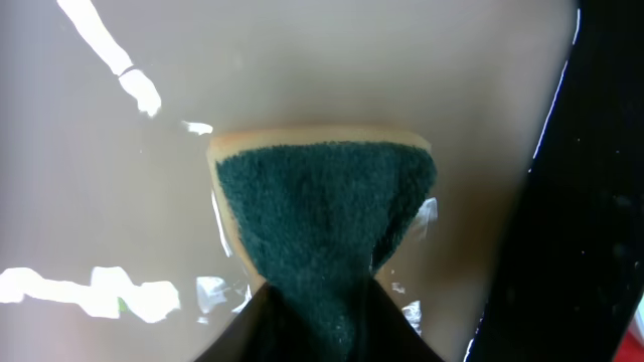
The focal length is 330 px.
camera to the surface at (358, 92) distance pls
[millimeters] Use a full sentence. From the lens, the surface at (358, 92) is about 97 mm away.
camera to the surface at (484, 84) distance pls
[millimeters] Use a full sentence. From the lens, the surface at (484, 84) is about 102 mm away.
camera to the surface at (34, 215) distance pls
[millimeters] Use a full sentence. From the lens, the surface at (34, 215) is about 89 mm away.
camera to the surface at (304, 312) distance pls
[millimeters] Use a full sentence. From the lens, the surface at (304, 312) is about 82 mm away.
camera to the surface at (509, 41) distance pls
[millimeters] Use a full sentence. From the lens, the surface at (509, 41) is about 101 mm away.
